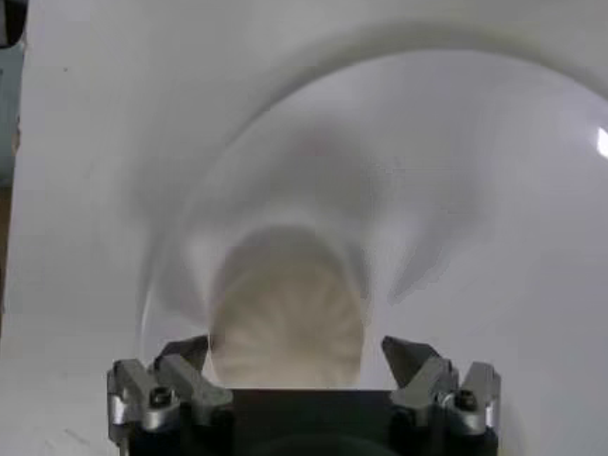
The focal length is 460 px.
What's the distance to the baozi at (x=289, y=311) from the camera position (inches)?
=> 9.3 in
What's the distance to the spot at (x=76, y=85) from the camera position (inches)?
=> 9.3 in
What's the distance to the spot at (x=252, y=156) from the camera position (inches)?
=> 8.9 in
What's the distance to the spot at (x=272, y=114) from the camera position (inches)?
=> 8.8 in
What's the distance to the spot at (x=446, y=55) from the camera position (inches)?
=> 9.2 in
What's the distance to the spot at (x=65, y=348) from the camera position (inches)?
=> 9.4 in
